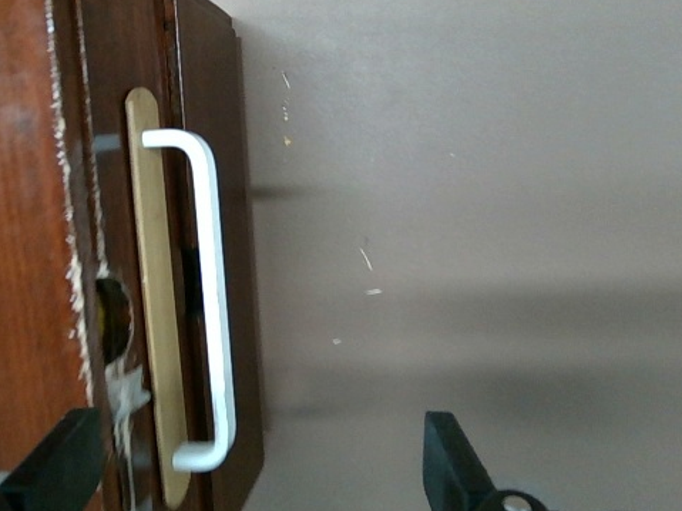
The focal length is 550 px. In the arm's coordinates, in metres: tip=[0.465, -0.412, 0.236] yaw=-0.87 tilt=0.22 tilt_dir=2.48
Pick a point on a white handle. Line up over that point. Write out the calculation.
White handle: at (210, 295)
Spot straight below the gripper: (356, 256)
Offset right in the image ≈ -0.049 m
Offset up in the image ≈ 0.014 m (measured in the arm's xy plane; from this camera angle, the point appears below the landing spot)
Image right, in the arm's axes = (cos(yaw), sin(yaw)) = (cos(-0.87), sin(-0.87)) = (0.645, -0.764)
Image up, in the arm's axes = (-sin(yaw), cos(yaw)) = (0.764, 0.645)
Move = offset right × image right + offset up × image up = -0.049 × (0.645, -0.764) + 0.014 × (0.764, 0.645) = (-0.021, 0.046) m
Target = tip + move = (0.465, -0.412) + (-0.021, 0.046) = (0.444, -0.366) m
Distance to move = √((-0.021)² + 0.046²) = 0.051 m
Already lined up (within 0.02 m)? 0.051 ≥ 0.02, so no
